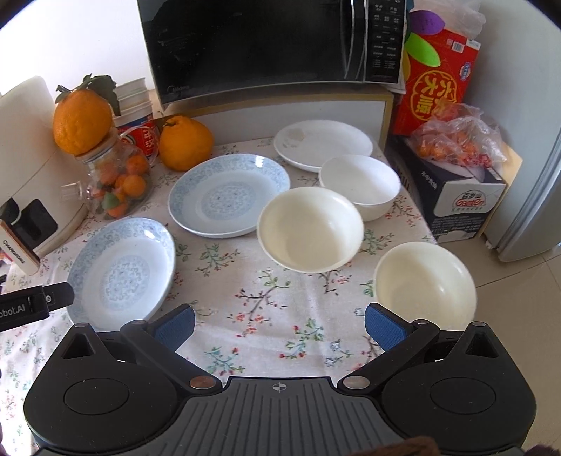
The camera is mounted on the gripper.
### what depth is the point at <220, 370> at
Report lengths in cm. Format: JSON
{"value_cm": 22.8}

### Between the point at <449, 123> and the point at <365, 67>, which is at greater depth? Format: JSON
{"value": "point at <449, 123>"}

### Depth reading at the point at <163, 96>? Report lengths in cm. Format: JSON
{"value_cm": 37.0}

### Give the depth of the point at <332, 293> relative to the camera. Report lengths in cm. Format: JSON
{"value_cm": 27.8}

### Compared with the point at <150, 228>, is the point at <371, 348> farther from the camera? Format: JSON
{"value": false}

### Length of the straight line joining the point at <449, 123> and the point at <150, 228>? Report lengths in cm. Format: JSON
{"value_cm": 63.8}

